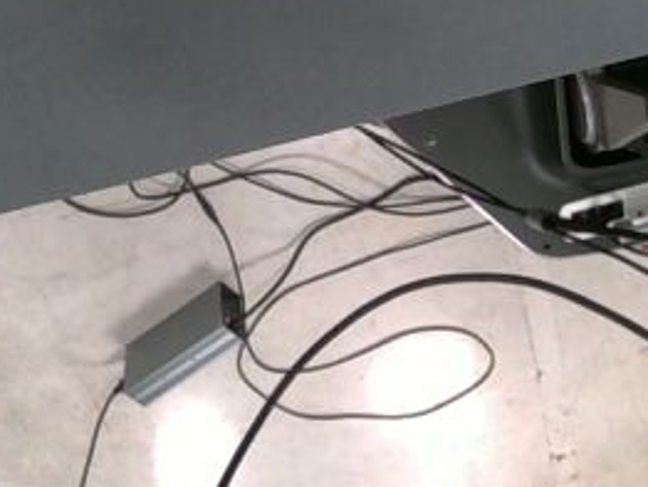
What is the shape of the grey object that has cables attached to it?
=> It is an elongated rectangular box.
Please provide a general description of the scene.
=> Several dark cables run and loop across a pale floor, some of them connected to a grey box. A dark piece of equipment with connectors is partly visible on the right, and a large dark grey surface covers the top of the view.
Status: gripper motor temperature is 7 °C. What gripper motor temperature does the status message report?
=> The status message reports a gripper motor temperature of 7 °C.
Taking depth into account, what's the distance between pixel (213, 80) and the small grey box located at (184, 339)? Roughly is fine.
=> 1.3 metres
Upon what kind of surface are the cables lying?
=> The cables are lying on a pale, smooth floor that reflects light.
